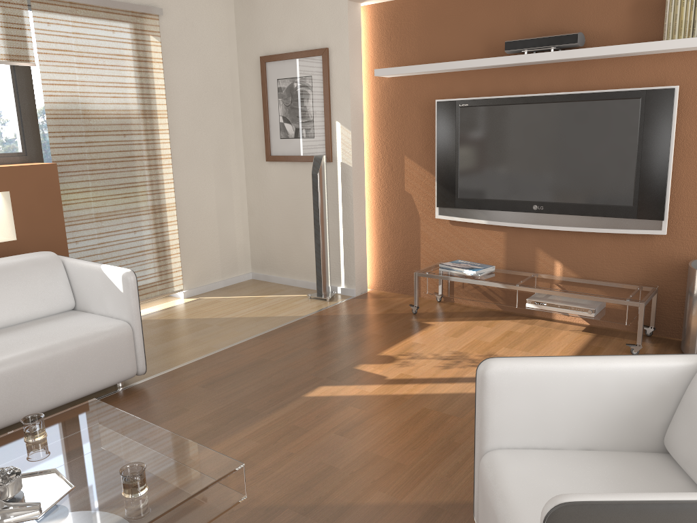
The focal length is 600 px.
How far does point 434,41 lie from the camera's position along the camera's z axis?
445cm

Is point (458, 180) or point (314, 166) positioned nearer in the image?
point (458, 180)

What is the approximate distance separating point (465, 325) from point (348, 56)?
222 cm

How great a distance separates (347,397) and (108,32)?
3.14m

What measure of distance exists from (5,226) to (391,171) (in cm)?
281

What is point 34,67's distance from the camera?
4.20 m

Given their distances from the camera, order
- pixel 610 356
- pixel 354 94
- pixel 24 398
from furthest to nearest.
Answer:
pixel 354 94 → pixel 24 398 → pixel 610 356

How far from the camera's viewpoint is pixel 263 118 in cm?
525

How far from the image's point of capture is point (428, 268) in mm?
4461

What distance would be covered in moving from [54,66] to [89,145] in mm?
559

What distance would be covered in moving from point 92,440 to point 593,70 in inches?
139

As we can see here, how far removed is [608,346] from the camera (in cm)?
374

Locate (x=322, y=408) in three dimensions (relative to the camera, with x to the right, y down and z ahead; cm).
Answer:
(-13, 74, 303)

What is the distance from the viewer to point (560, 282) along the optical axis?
3956 millimetres

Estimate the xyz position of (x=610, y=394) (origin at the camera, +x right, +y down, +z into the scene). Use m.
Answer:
(0.80, 0.41, 1.85)

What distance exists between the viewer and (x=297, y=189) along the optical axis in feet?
17.1

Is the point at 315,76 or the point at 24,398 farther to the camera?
the point at 315,76

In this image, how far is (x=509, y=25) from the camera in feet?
13.5

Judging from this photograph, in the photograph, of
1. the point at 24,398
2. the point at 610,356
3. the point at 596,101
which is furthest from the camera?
the point at 596,101

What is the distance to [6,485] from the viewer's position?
1801 millimetres

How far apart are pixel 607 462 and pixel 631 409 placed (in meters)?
0.18

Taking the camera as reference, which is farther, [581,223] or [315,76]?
[315,76]

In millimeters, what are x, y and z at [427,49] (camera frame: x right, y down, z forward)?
(586, -1581, 4500)
